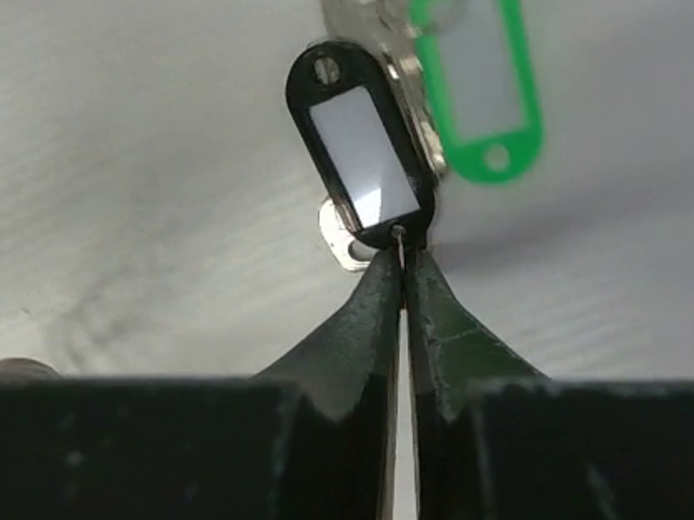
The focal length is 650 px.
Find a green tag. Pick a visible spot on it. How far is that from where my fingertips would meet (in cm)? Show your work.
Where the fingertips would meet: at (404, 262), depth ≈ 14.9 cm
Green tag: at (466, 12), depth ≈ 13.4 cm
Ahead = object depth - fingertip depth = 13.4 - 14.9 = -1.5 cm
Right of the fingertips ≈ 1.3 cm
Down from the fingertips ≈ -5.3 cm
Straight-line distance = √(ahead² + right² + down²) = √((-1.5)² + 1.3² + (-5.3)²) = 5.7 cm
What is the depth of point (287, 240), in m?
0.15
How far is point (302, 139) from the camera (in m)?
0.15
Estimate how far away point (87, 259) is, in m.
0.16
